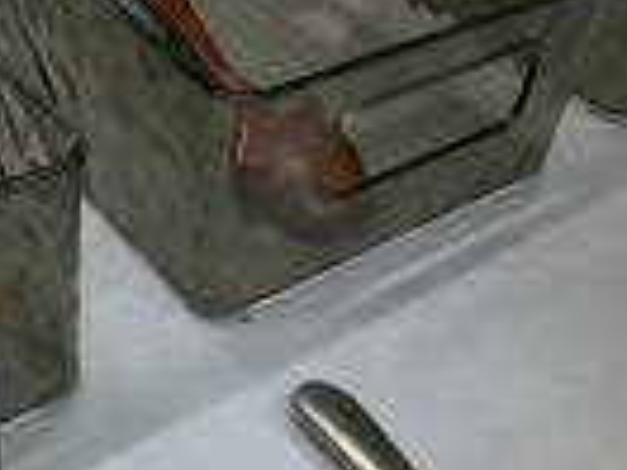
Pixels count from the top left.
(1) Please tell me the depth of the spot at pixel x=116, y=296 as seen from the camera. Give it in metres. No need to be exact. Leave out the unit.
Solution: 0.30
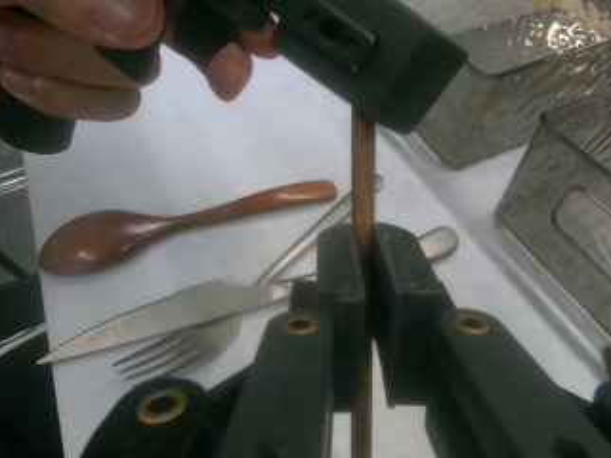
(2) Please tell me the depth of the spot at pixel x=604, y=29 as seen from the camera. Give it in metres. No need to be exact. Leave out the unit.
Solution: 0.39
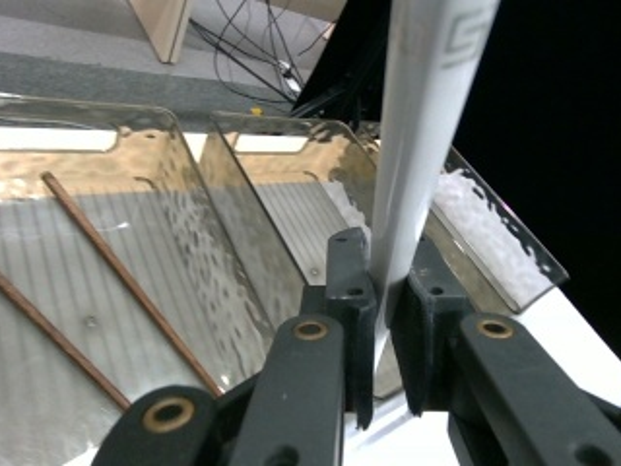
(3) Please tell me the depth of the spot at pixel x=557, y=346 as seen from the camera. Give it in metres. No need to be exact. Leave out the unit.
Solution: 0.49
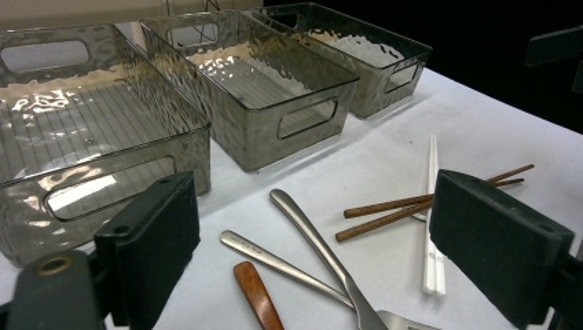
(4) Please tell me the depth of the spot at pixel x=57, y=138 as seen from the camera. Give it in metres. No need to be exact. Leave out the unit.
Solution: 0.31
